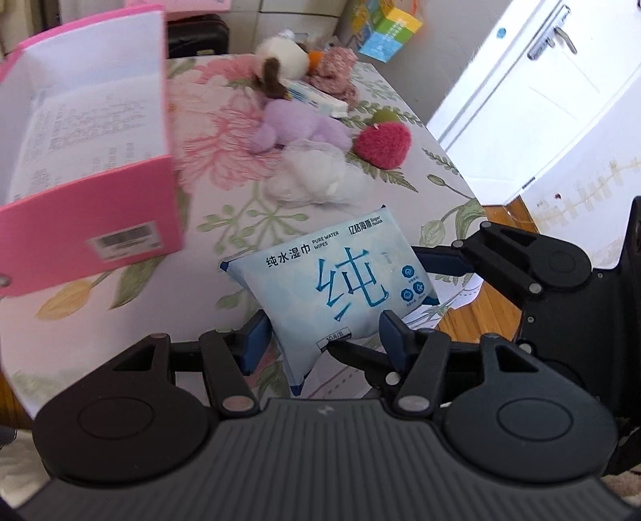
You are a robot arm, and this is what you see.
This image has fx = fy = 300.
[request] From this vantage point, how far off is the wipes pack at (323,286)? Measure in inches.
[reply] Its depth is about 6.7 inches.
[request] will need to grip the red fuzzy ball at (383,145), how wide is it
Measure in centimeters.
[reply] roughly 5.7 centimeters
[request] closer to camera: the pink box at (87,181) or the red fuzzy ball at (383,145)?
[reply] the pink box
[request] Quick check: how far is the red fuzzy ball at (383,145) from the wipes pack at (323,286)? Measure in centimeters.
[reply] Just about 20.6 centimeters.
